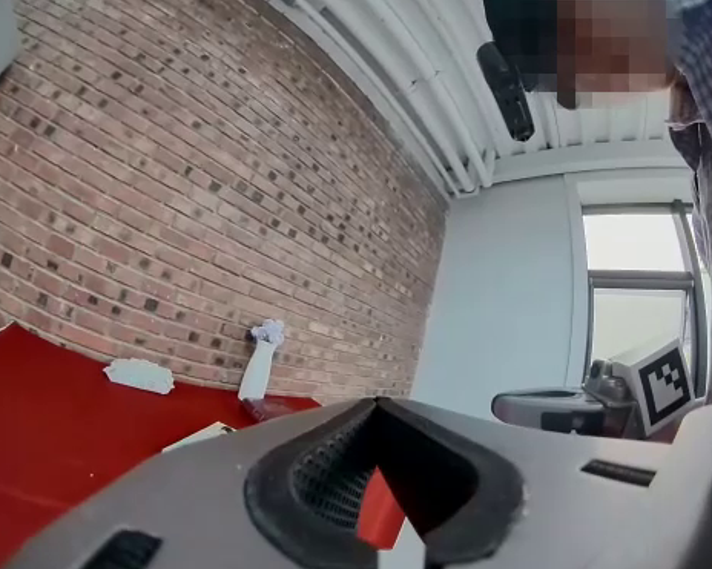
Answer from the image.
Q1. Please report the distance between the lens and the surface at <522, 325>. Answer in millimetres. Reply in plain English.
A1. The depth of the surface at <522, 325> is 1332 millimetres.

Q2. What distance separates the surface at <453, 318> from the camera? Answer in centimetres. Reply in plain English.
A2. Looking through the camera, the surface at <453, 318> is about 168.8 centimetres away.

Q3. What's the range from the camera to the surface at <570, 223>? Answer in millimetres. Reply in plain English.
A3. Along the camera's viewing axis, the surface at <570, 223> is 1277 millimetres out.

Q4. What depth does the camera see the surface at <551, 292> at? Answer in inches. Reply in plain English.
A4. Seen from the camera, the surface at <551, 292> lies at a depth of 49.7 inches.

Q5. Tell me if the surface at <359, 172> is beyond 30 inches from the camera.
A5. Yes

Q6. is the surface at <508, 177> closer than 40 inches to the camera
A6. No

